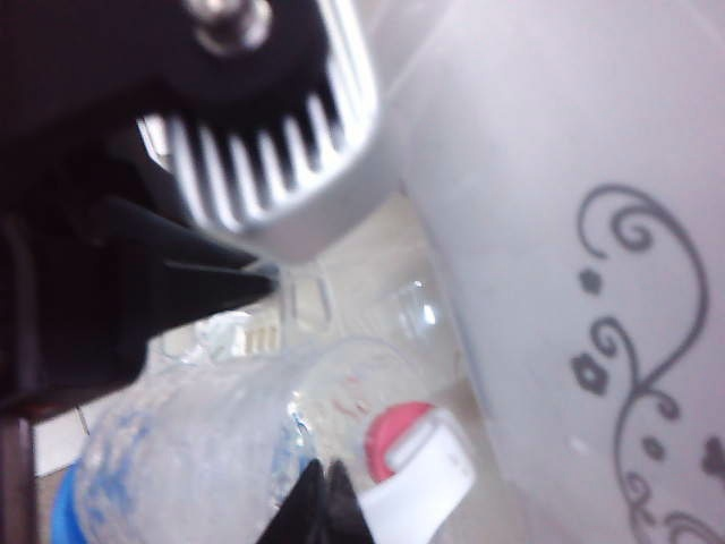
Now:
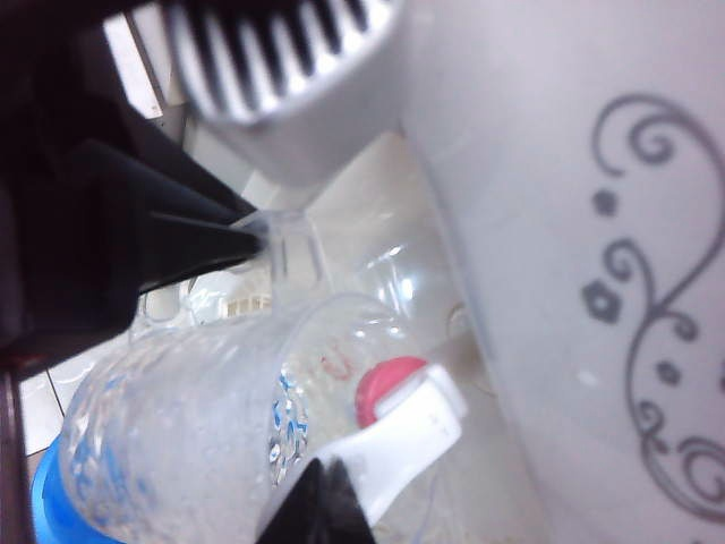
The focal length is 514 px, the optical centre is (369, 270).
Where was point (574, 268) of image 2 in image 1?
[564, 339]
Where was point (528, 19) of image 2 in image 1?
[517, 105]
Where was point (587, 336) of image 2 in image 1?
[577, 404]
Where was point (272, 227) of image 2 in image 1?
[282, 271]
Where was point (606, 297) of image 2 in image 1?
[594, 370]
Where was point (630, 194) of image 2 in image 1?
[613, 276]
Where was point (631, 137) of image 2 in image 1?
[613, 224]
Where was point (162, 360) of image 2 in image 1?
[170, 400]
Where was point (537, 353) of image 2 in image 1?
[530, 415]
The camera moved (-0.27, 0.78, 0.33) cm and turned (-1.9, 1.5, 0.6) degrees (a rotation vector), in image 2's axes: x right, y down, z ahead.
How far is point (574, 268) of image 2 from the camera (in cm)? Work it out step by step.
Match in image 1: (564, 339)
Lens distortion: small
Corrected for the turn = (564, 339) rotated by (1.9, -1.5, -0.6) degrees = (549, 319)
Parallax in y = 319 - 268 = 51 px
Pixels from centre = 319 - 270 = 49 px
Depth = (focal length · move down - pixels from centre · move ahead) / parallax = (514 · 0.78 - 49 · 0.33) / 51 = (400.92 - 16.17) / 51 = 384.75 / 51 = 7.5 cm
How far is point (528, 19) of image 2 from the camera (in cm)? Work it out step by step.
Match in image 1: (517, 105)
Lens distortion: small
Corrected for the turn = (517, 105) rotated by (1.9, -1.5, -0.6) degrees = (502, 86)
Parallax in y = 86 - 19 = 67 px
Pixels from centre = 86 - 270 = -184 px
Depth = (focal length · move down - pixels from centre · move ahead) / parallax = (514 · 0.78 - (-184) · 0.33) / 67 = (400.92 - (-60.72)) / 67 = 461.64 / 67 = 6.9 cm
